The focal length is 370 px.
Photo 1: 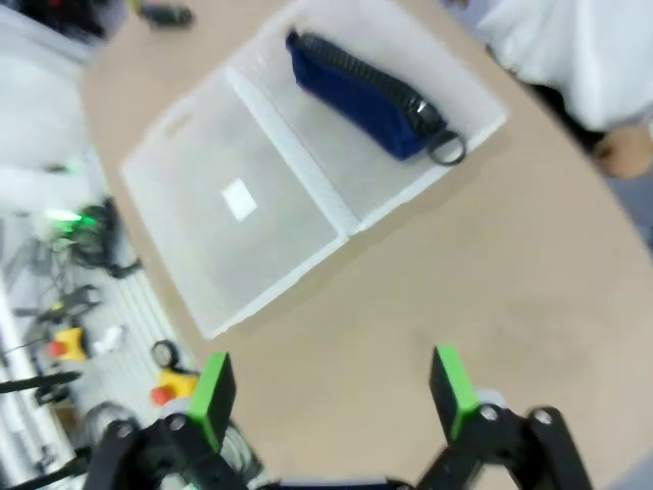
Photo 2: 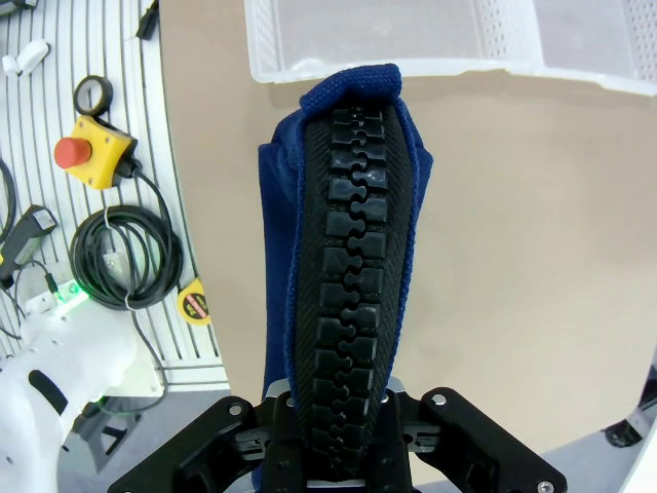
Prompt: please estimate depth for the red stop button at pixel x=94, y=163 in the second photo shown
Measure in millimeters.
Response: approximately 388 mm

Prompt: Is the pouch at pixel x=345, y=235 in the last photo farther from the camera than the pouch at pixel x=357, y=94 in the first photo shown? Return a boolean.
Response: false

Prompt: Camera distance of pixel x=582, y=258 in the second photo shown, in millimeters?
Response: approximately 349 mm

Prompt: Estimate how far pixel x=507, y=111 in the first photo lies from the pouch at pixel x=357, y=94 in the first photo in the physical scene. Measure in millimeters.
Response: approximately 190 mm

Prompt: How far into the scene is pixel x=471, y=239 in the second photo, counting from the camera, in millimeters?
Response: approximately 341 mm

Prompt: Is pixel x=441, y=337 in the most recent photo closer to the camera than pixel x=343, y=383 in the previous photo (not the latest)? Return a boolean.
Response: true

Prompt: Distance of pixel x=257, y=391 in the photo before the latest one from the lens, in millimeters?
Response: approximately 486 mm

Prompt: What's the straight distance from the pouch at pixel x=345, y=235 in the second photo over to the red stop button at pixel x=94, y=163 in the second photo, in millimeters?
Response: approximately 440 mm

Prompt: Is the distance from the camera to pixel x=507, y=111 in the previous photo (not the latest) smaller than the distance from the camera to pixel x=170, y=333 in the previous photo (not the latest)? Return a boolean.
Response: true

